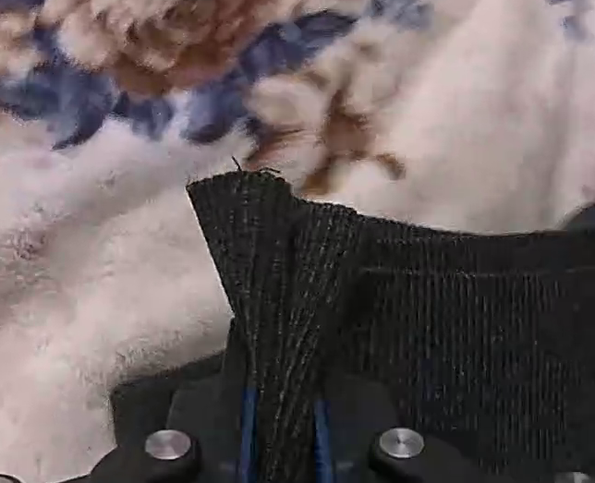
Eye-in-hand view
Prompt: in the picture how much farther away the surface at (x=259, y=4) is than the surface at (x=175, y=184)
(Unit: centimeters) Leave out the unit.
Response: 3

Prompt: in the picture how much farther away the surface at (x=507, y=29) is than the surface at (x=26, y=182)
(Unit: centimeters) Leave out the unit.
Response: 10

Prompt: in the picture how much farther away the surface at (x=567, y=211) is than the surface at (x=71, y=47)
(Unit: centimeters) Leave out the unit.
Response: 7

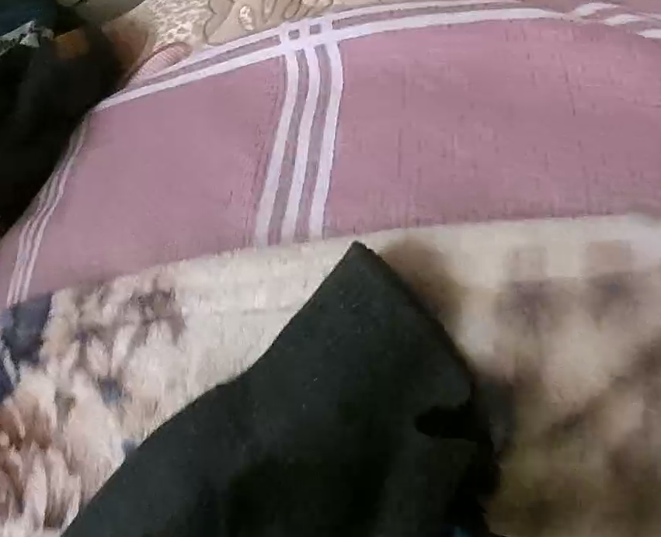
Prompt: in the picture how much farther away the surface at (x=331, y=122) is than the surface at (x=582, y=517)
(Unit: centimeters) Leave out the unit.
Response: 8

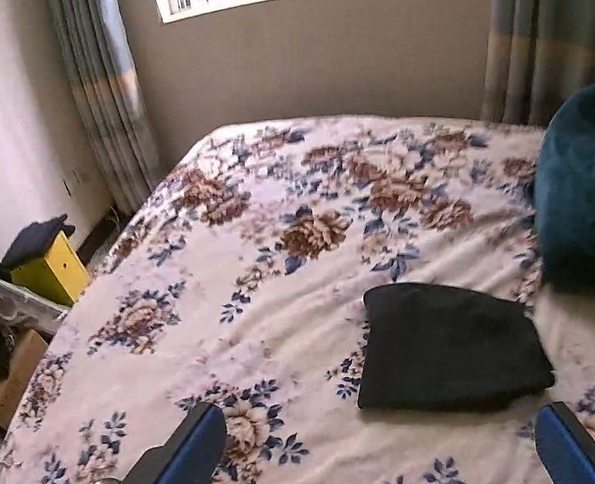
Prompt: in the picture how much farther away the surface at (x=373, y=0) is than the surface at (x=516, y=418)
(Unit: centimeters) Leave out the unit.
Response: 76

